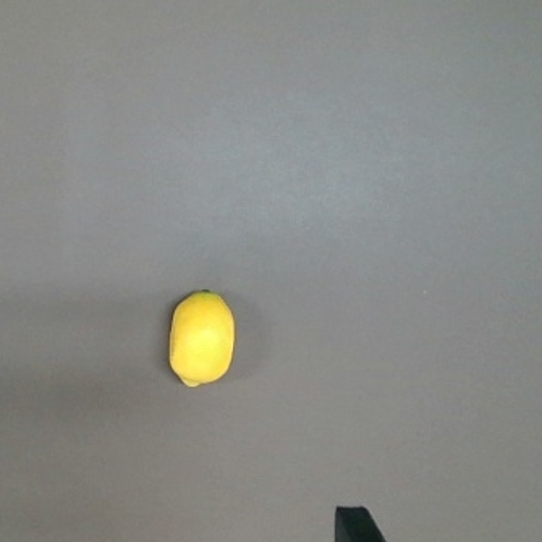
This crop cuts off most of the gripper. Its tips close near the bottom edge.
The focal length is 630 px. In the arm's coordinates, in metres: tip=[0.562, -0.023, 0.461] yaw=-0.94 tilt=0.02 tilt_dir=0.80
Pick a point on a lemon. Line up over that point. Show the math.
Lemon: pixel (204, 321)
Spot straight below the gripper: (177, 315)
Error right in the image: about 0.024 m
Error up in the image: about -0.003 m
Image right, in the arm's axes = (cos(yaw), sin(yaw)) = (cos(-0.94), sin(-0.94)) = (0.590, -0.808)
Image up, in the arm's axes = (-sin(yaw), cos(yaw)) = (0.808, 0.590)
Move = error right * image right + error up * image up = 0.024 * (0.590, -0.808) + (-0.003) * (0.808, 0.590) = (0.012, -0.021) m
Goal = tip + move = (0.562, -0.023) + (0.012, -0.021) = (0.574, -0.044) m
Distance to move = sqrt(0.012^2 + (-0.021)^2) = 0.024 m
Lined up before moving (within 0.02 m)? 0.024 >= 0.02, so no
